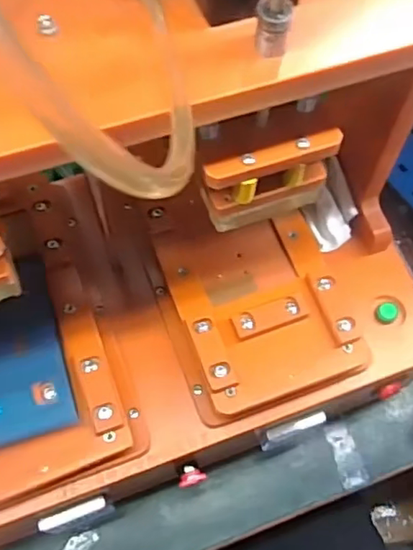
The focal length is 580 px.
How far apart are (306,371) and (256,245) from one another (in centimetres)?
10.6

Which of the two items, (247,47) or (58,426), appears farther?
(58,426)

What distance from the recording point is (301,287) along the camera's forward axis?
42.0 cm

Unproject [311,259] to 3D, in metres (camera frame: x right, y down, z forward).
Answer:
(0.081, -0.012, 0.442)

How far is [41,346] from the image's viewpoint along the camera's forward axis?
401 mm

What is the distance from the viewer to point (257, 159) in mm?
293

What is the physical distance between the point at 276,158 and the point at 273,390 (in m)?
0.177

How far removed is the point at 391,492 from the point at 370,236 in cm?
66.5

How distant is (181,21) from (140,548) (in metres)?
0.417

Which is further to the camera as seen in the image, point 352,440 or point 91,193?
point 352,440

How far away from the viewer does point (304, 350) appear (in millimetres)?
411

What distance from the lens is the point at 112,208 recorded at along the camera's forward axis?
47.7 centimetres

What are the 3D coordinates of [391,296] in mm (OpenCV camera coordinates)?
(152, 18, 463)

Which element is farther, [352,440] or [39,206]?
[352,440]

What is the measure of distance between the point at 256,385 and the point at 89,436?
0.389 feet

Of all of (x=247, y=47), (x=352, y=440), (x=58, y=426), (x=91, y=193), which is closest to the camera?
(x=247, y=47)

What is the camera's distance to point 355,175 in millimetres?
465

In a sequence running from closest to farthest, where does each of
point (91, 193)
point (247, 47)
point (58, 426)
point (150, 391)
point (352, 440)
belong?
1. point (247, 47)
2. point (58, 426)
3. point (150, 391)
4. point (91, 193)
5. point (352, 440)

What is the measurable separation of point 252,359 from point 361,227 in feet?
0.498

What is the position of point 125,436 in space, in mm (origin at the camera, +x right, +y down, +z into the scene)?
(-54, 110, 384)

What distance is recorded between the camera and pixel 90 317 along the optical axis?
1.380ft

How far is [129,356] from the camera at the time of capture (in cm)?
43.1

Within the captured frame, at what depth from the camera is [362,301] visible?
46.6cm
